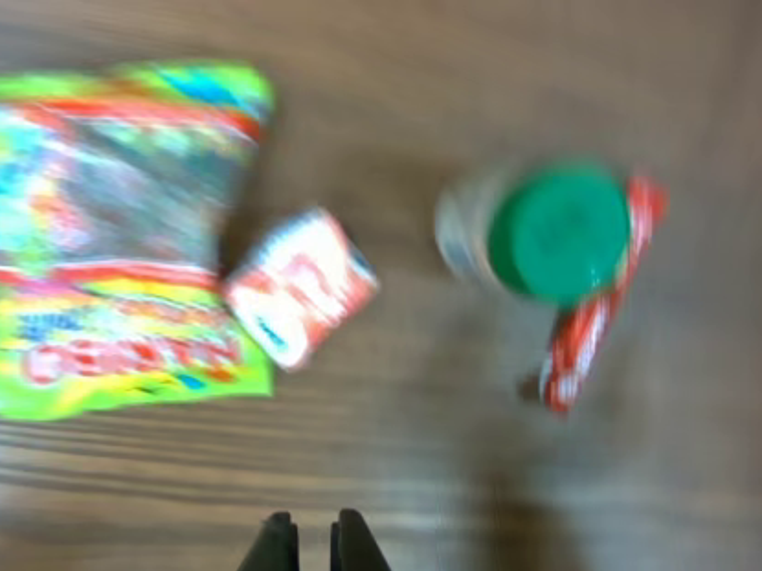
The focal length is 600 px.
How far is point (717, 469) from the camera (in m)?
0.450
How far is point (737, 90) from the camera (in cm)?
39.0
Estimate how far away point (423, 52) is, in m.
0.334
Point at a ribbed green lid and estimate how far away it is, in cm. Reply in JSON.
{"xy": [560, 230], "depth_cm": 28.3}
